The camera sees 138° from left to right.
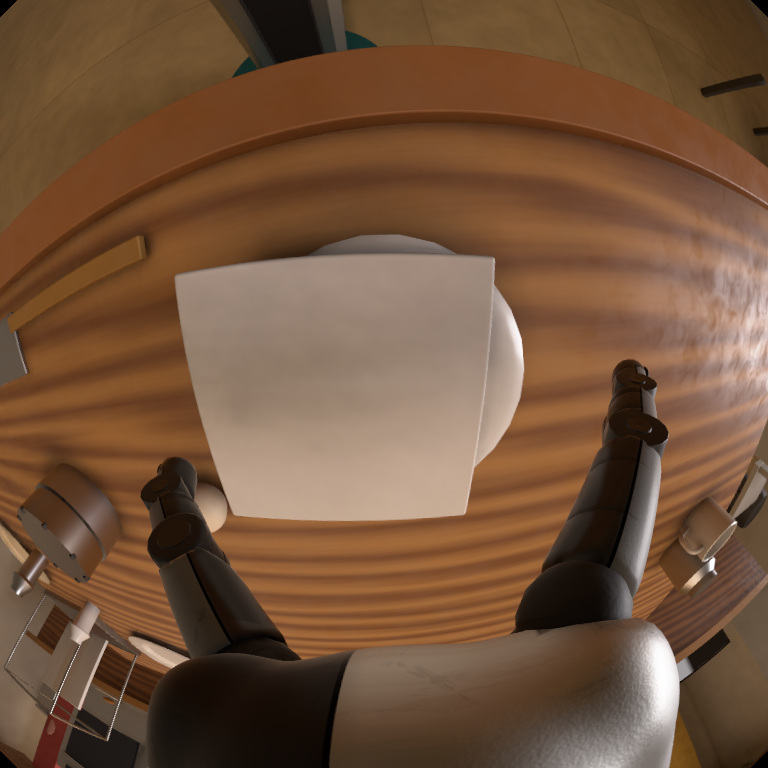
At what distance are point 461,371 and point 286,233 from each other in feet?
0.48

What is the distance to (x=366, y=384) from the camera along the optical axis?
0.518ft

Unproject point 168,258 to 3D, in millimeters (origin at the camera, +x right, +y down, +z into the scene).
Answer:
(-165, -96, 193)

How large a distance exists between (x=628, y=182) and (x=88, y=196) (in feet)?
1.47

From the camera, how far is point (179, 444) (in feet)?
0.84

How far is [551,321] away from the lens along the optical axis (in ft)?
0.73

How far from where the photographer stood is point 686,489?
0.33m

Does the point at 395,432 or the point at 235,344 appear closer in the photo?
the point at 235,344

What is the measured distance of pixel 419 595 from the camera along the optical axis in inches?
14.05

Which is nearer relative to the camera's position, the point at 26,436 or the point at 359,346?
the point at 359,346

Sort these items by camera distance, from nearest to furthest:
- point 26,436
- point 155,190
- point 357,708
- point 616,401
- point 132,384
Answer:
1. point 357,708
2. point 616,401
3. point 155,190
4. point 132,384
5. point 26,436

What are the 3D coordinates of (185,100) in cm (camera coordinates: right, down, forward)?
(-14.0, -20.0, 13.0)

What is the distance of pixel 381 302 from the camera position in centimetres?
14.3

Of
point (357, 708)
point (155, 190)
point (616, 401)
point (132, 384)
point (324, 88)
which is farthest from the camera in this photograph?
point (132, 384)

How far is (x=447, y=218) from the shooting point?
0.638ft

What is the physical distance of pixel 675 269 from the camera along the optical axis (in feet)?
0.67

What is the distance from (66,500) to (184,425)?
0.23 meters

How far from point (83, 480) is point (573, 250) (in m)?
0.58

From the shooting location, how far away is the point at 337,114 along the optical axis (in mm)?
148

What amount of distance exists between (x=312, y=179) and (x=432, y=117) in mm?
91

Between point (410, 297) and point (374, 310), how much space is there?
18 mm

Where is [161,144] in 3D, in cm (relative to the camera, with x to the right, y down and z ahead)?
(-15.8, -17.0, 14.2)

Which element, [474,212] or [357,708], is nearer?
[357,708]
